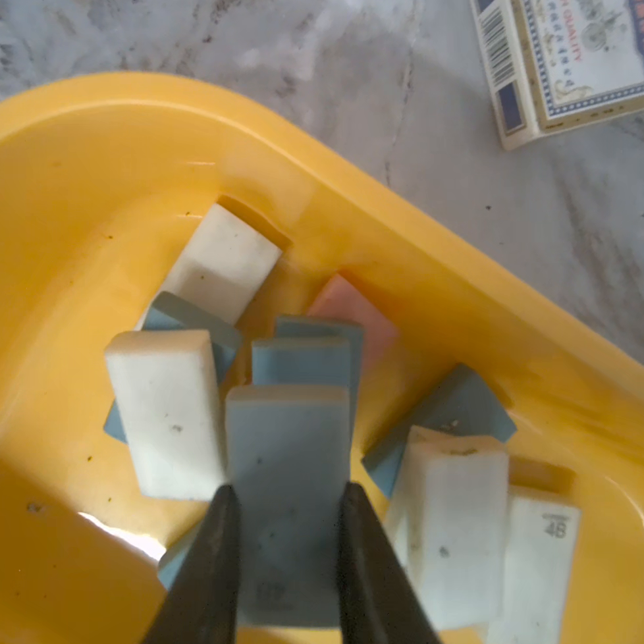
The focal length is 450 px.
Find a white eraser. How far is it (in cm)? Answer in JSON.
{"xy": [161, 369], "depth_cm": 10.5}
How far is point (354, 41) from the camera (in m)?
0.145
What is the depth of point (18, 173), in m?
0.084
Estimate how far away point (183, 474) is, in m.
0.114
